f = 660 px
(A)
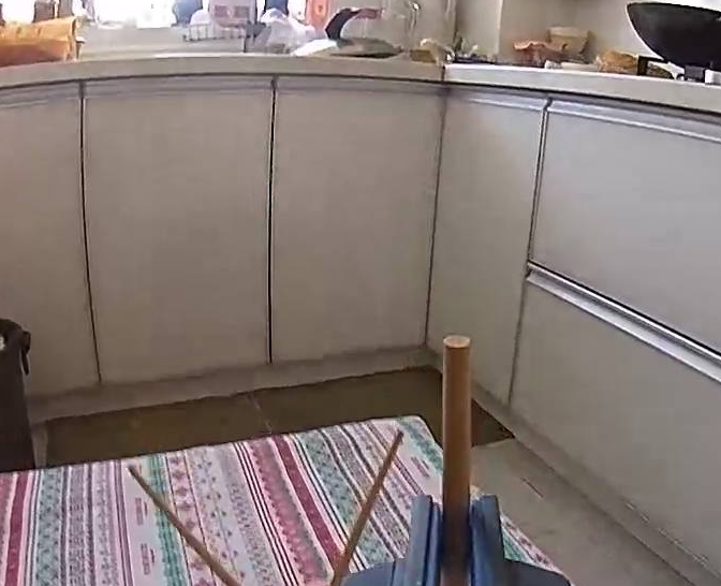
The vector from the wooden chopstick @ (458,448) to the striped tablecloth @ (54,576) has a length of 1.8ft.
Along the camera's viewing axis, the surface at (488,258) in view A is 4.5ft out.
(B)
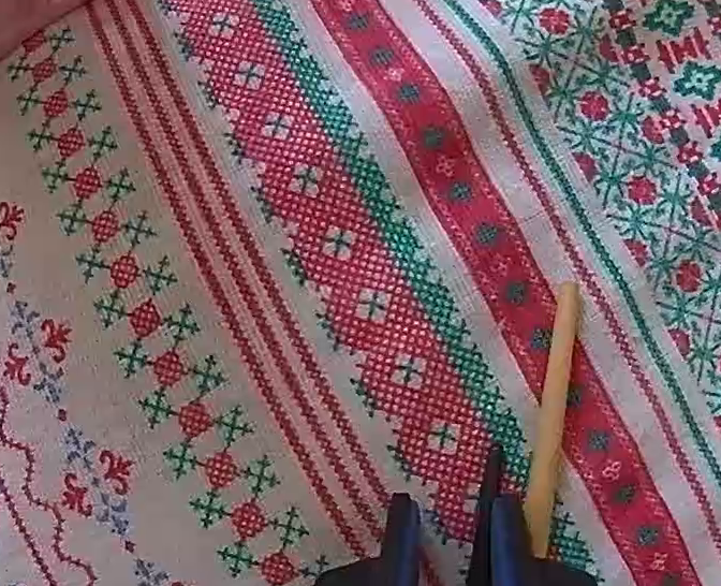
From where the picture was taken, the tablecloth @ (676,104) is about 0.5ft away.
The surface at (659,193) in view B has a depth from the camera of 0.5ft.
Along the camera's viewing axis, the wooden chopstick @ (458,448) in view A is 0.4ft out.
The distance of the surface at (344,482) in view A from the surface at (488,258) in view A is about 2.6ft.
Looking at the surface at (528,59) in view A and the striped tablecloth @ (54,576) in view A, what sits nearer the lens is the striped tablecloth @ (54,576) in view A.
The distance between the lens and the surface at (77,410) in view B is 0.4ft.
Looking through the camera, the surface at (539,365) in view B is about 0.4ft away.
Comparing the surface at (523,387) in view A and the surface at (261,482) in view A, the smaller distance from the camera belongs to the surface at (261,482) in view A.
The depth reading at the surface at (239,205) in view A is 4.6ft.
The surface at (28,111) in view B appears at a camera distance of 0.5ft.
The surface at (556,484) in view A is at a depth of 4.0ft.
